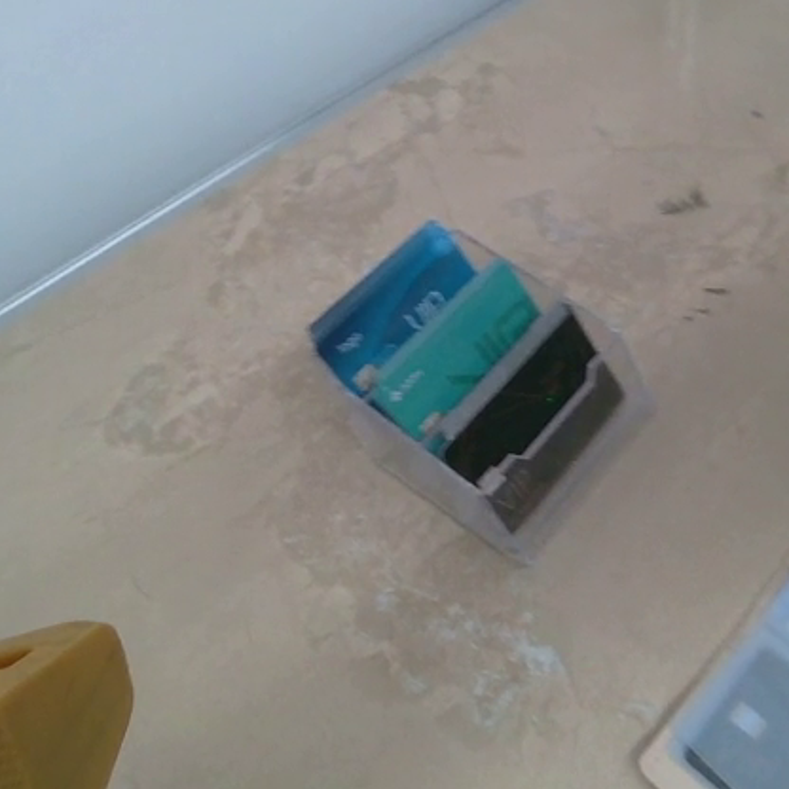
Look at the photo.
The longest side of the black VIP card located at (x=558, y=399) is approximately 79 mm.
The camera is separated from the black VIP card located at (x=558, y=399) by 334 mm.
